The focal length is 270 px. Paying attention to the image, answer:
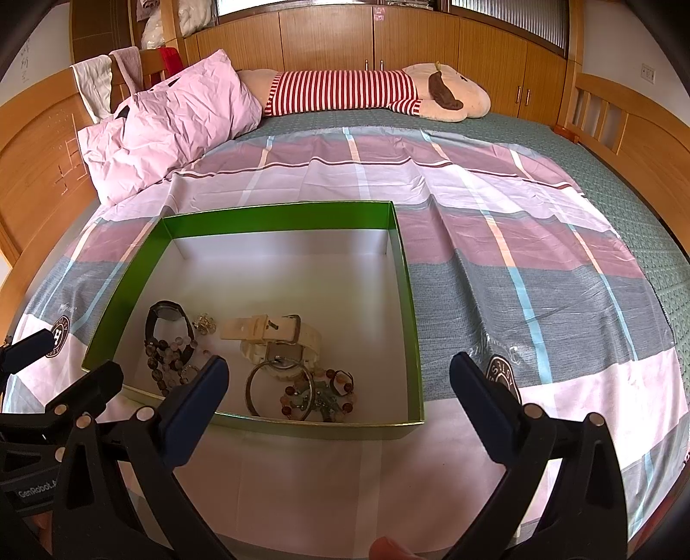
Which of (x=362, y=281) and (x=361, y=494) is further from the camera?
(x=362, y=281)

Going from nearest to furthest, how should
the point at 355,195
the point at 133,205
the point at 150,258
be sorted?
1. the point at 150,258
2. the point at 355,195
3. the point at 133,205

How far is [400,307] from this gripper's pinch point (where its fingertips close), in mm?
95

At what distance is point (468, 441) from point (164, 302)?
0.31 m

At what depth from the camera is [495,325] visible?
234mm

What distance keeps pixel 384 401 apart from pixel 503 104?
142.3 centimetres

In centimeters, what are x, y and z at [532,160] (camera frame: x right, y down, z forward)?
(47.0, -29.5, 47.5)

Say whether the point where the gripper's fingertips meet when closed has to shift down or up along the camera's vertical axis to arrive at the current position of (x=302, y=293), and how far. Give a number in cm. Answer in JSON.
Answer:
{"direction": "up", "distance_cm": 2.4}

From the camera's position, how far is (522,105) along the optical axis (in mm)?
881

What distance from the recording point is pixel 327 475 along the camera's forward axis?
0.526 feet

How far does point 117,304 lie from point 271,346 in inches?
6.67

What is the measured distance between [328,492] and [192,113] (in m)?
0.80

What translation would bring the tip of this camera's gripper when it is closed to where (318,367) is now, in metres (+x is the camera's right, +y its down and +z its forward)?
(-0.020, 0.037, 0.087)

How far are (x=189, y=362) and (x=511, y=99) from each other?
60.57 inches

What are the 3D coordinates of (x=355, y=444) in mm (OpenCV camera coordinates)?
(11, 125, 177)

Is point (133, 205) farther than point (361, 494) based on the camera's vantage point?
Yes

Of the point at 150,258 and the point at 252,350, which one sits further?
the point at 150,258

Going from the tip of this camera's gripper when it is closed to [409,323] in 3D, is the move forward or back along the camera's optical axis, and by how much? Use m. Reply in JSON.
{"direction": "forward", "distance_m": 0.046}

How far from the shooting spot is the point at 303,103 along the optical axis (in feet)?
2.52

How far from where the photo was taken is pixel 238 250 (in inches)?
11.97

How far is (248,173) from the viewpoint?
47.9cm

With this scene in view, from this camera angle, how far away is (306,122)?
2.330ft

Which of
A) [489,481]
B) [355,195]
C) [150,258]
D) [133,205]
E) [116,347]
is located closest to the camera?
[489,481]

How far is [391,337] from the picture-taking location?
0.24m

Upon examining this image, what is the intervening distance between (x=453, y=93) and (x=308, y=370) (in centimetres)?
94.2

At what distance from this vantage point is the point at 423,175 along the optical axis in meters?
0.41

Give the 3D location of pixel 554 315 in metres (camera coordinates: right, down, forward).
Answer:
(0.249, 0.039, 0.233)
